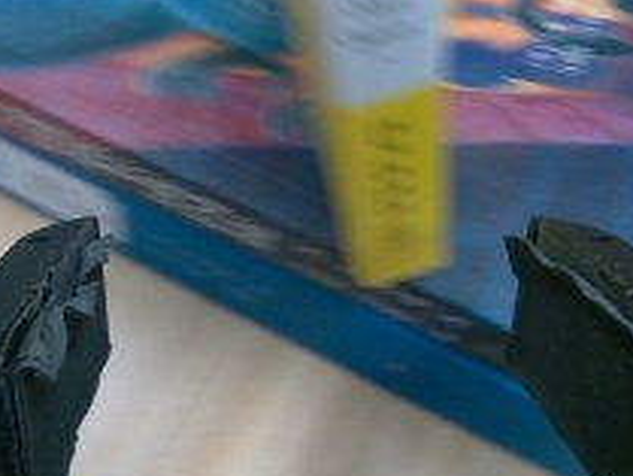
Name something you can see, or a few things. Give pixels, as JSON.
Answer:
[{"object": "blue book", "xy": [552, 216]}]

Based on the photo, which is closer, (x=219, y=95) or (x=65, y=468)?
(x=65, y=468)

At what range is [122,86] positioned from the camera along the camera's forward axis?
0.455 ft

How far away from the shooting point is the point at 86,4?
0.498 feet

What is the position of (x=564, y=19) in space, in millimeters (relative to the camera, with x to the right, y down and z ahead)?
(59, -52, 166)

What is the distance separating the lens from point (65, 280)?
0.283ft

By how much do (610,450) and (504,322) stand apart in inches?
1.50

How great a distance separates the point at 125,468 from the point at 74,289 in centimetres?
6.6

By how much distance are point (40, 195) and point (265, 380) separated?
0.07 m

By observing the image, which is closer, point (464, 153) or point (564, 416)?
point (564, 416)

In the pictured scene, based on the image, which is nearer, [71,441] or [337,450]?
[71,441]

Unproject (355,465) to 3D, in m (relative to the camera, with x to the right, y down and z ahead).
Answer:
(0.009, 0.051, 0.144)

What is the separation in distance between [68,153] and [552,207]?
10.2 cm

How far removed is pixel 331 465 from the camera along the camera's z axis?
0.472 feet

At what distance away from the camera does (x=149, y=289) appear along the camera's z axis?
16.4 centimetres

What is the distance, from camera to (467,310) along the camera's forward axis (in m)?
0.12

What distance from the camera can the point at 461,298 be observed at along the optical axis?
12.0 centimetres

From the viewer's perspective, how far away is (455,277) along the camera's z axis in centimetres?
12.2
